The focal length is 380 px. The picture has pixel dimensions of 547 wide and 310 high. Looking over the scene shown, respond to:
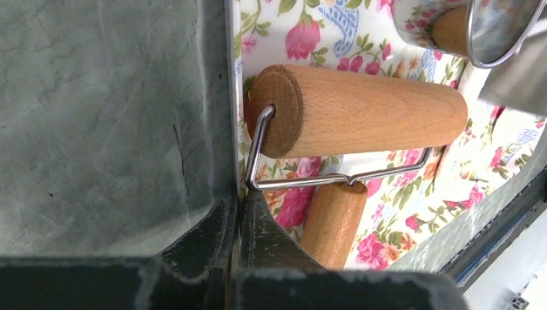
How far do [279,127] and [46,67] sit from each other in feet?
0.216

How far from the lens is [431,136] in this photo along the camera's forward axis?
16.0 centimetres

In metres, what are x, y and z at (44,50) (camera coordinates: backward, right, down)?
(-0.090, -0.057, -0.026)

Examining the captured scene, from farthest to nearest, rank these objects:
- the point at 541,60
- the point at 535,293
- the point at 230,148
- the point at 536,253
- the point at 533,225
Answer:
the point at 535,293, the point at 536,253, the point at 533,225, the point at 541,60, the point at 230,148

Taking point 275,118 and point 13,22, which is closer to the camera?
point 13,22

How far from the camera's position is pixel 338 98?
119 millimetres

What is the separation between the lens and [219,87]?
127 mm

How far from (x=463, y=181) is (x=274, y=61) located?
21.7 centimetres

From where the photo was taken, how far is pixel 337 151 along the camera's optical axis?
0.423ft

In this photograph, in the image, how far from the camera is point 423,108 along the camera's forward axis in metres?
0.150

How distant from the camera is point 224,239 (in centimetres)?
9.0

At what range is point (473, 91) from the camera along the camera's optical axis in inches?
8.78

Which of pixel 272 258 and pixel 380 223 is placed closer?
pixel 272 258

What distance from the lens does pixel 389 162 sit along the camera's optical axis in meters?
0.208

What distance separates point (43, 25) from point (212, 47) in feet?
0.155

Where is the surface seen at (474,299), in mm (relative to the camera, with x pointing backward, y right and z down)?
(-571, 300, 216)

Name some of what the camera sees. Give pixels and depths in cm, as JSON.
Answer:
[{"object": "wooden rolling pin", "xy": [368, 111], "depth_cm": 12.8}]

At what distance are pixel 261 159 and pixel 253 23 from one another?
0.053 meters
